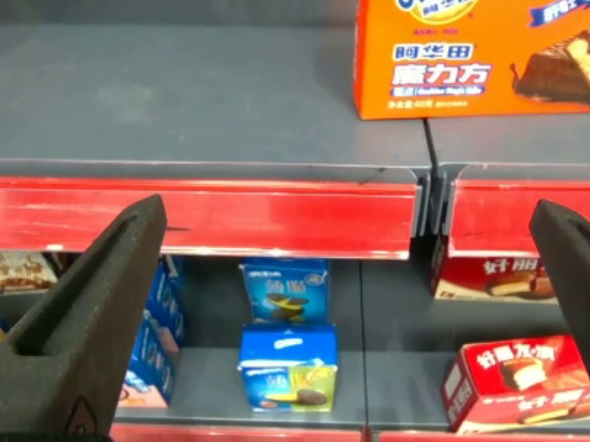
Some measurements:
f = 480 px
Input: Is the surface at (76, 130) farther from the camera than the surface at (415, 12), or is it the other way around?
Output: surface at (76, 130)
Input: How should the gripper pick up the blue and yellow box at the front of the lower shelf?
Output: Grip its sides gently, without crushing it
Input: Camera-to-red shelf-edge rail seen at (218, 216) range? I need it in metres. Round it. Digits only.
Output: 0.24
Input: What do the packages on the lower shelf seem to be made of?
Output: Thin printed cardboard
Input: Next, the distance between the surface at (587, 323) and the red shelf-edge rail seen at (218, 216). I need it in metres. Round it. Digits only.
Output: 0.18
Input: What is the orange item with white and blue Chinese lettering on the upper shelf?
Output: A box of packaged snacks
